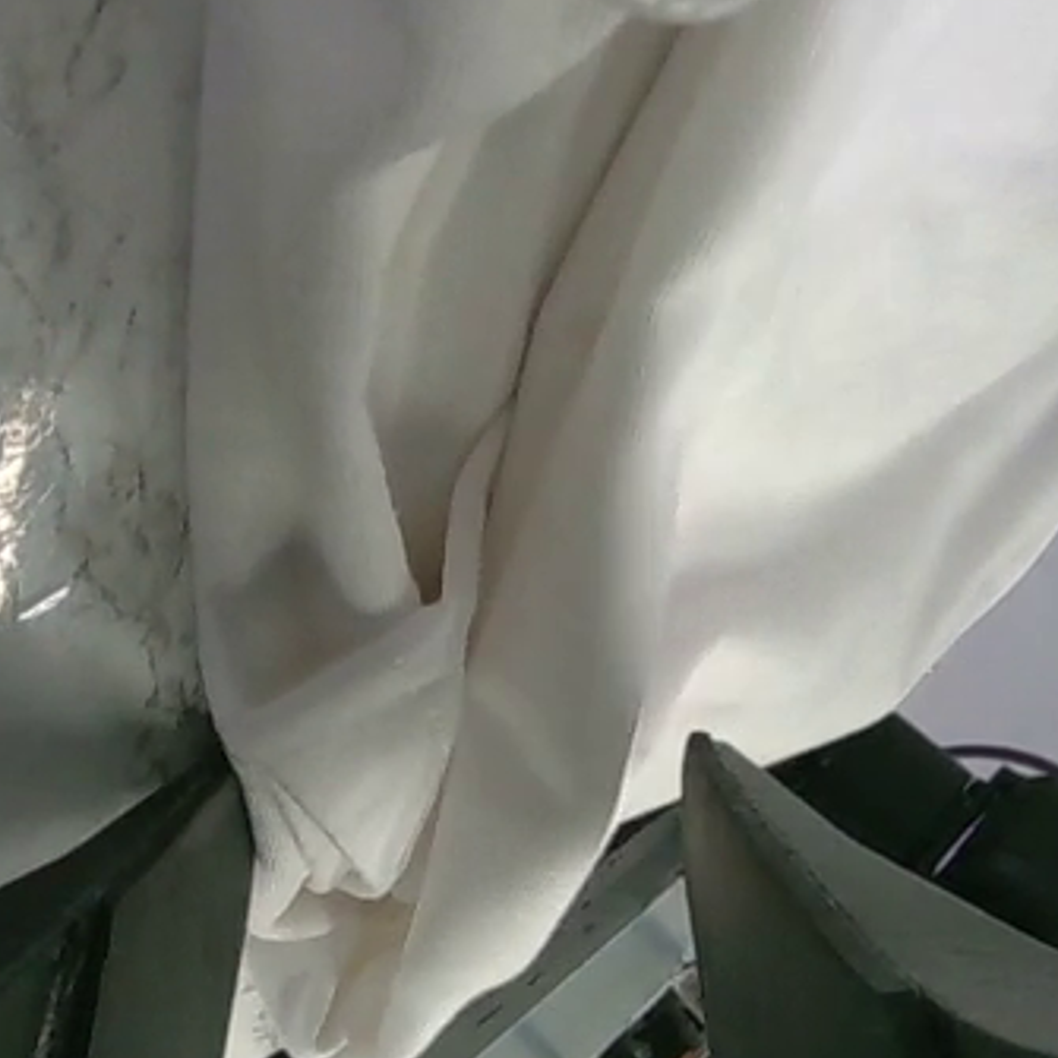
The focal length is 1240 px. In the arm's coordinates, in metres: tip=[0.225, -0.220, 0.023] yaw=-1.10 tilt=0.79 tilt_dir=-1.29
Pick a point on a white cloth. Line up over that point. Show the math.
White cloth: pixel (690, 219)
Spot straight below the gripper: (458, 766)
Gap right in the picture ≈ 0.025 m
Gap up in the picture ≈ 0.070 m
Picture right, in the arm's axes = (cos(yaw), sin(yaw)) = (cos(-1.10), sin(-1.10)) = (0.454, -0.891)
Picture up, in the arm's axes = (-sin(yaw), cos(yaw)) = (0.891, 0.454)
Move = gap right × picture right + gap up × picture up = 0.025 × (0.454, -0.891) + 0.070 × (0.891, 0.454) = (0.074, 0.010) m
Goal = tip + move = (0.225, -0.220) + (0.074, 0.010) = (0.299, -0.210) m
Distance to move = √(0.074² + 0.010²) = 0.075 m
Lined up to begin with (within 0.02 m)? 0.075 ≥ 0.02, so no
